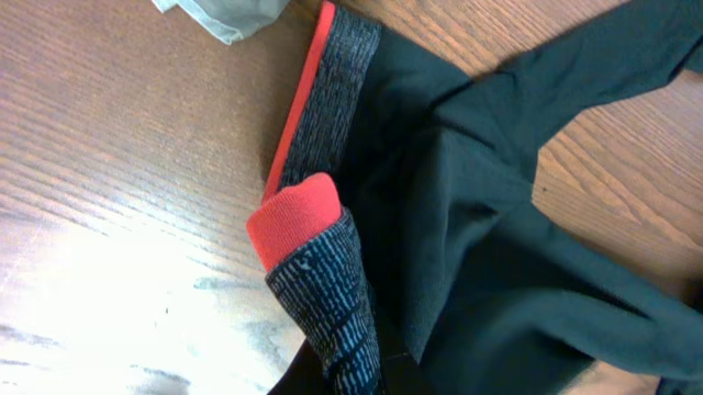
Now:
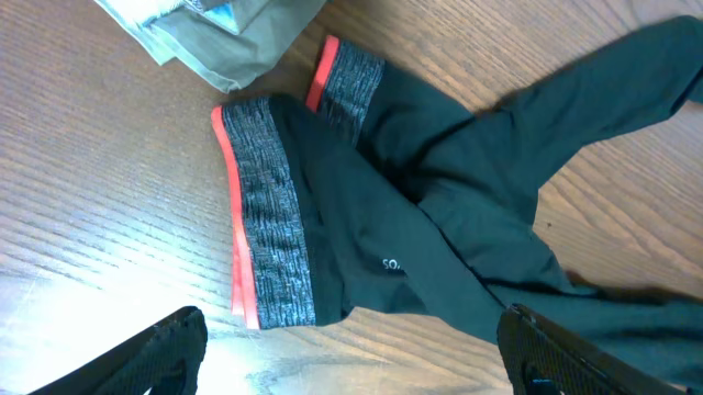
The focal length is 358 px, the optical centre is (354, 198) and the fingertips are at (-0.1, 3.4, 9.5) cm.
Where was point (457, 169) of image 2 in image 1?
[458, 129]
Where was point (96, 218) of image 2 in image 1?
[99, 165]
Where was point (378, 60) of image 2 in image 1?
[375, 25]
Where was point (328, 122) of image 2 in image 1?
[327, 88]
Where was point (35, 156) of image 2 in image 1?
[38, 100]
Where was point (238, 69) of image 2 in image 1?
[241, 19]
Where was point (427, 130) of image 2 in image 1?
[426, 94]
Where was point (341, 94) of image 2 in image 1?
[338, 60]
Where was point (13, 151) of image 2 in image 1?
[16, 94]
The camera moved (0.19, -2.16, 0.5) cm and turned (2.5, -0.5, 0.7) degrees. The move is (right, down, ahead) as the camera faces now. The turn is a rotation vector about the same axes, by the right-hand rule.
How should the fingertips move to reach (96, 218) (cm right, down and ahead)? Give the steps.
Match in image 1: (99, 165)
Lens distortion: small
Without the rotation = (99, 165) rotated by (-2.5, 0.5, -0.7) degrees = (104, 184)
Parallax in y = 184 - 218 = -34 px
Pixels from centre = 184 - 198 = -14 px
Depth = (focal length · move down - pixels from centre · move ahead) / parallax = (358 · (-2.16) - (-14) · 0.5) / (-34) = (-773.28 - (-7)) / (-34) = -766.28 / (-34) = 22.5 cm
Right of the camera ≈ -16.5 cm
Down from the camera ≈ 1.3 cm
From the fingertips = (right, down, depth) - fingertips = (-16.5, 1.3, 22.5) - (-0.1, 3.4, 9.5) = (-16.4, -2.1, 13.0) cm
If I closed now, would that point be between the fingertips? no
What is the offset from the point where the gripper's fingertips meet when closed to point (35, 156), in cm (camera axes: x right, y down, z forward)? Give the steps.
Match in image 1: (38, 100)
Lens distortion: small
Without the rotation = (38, 100) rotated by (-2.5, 0.5, -0.7) degrees = (46, 121)
Parallax in y = 121 - 156 = -35 px
Pixels from centre = 121 - 198 = -77 px
Depth = (focal length · move down - pixels from centre · move ahead) / parallax = (358 · (-2.16) - (-77) · 0.5) / (-35) = (-773.28 - (-38.5)) / (-35) = -734.78 / (-35) = 21.0 cm
Right of the camera ≈ -19.0 cm
Down from the camera ≈ -2.5 cm
From the fingertips = (right, down, depth) - fingertips = (-19.0, -2.5, 21.0) - (-0.1, 3.4, 9.5) = (-18.9, -5.9, 11.5) cm
If I closed now, would that point be between the fingertips? no
